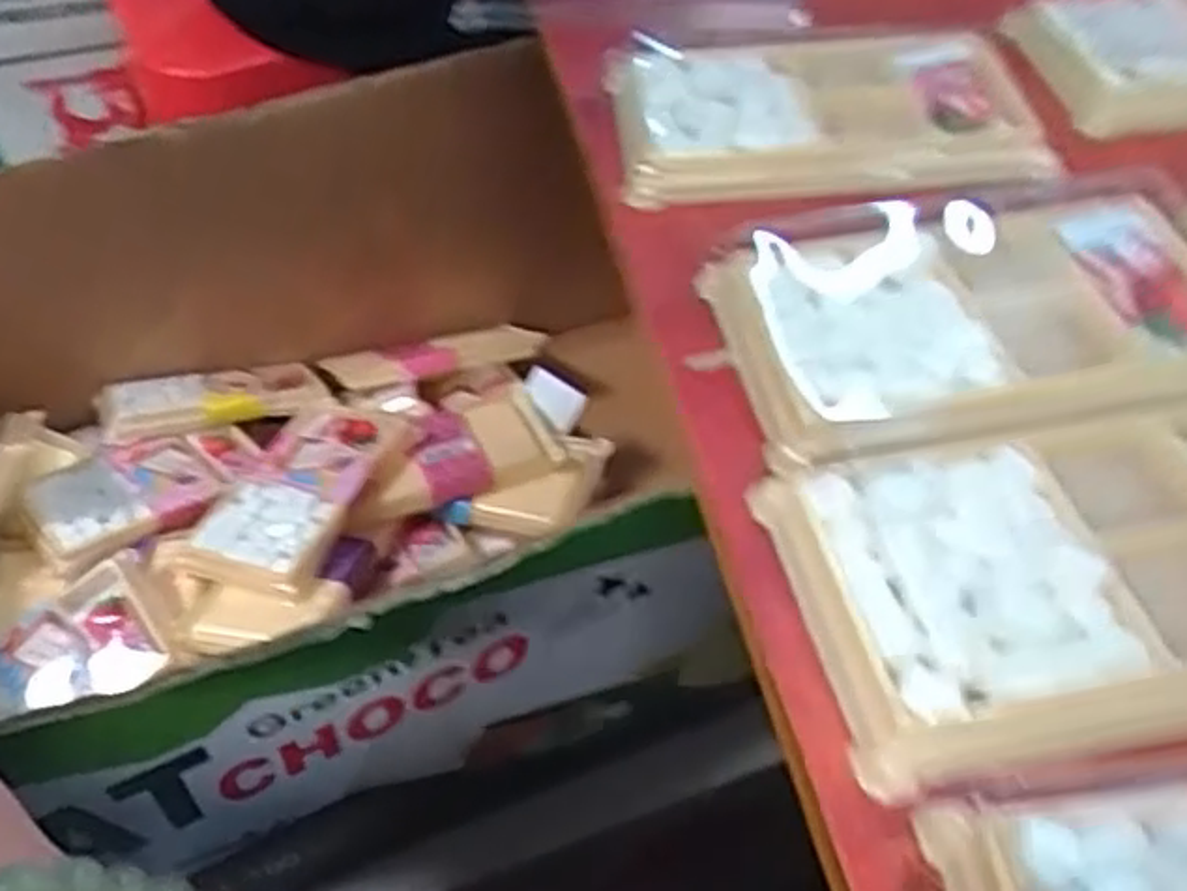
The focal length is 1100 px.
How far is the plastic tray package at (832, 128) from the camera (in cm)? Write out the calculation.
Edges: (618, 134), (1029, 105)
Physical span: about 14.0 cm
Apparent span = sqrt((1029 - 618)^2 + (134 - 105)^2) = 412 px
Distance = focal length * physical span / apparent span = 1100 * 14.0 / 412 = 37.4 cm
